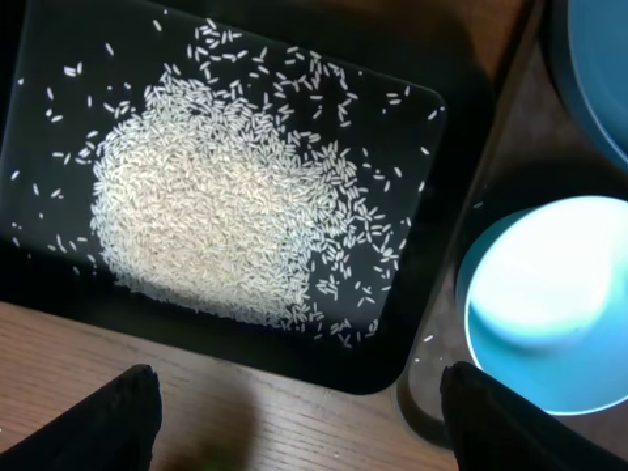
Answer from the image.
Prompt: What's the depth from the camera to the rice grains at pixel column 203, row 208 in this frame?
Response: Around 9.9 inches

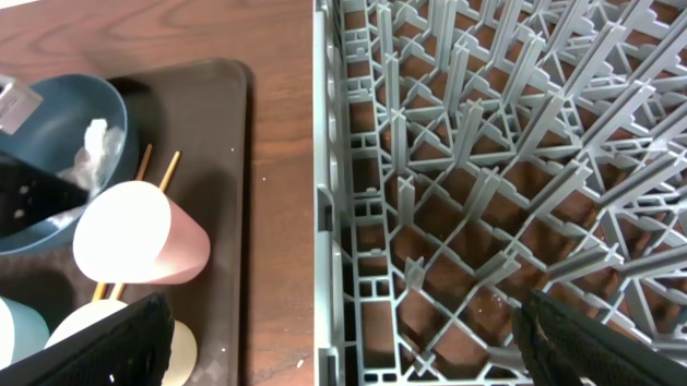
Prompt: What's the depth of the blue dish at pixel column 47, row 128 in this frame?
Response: Around 15.9 inches

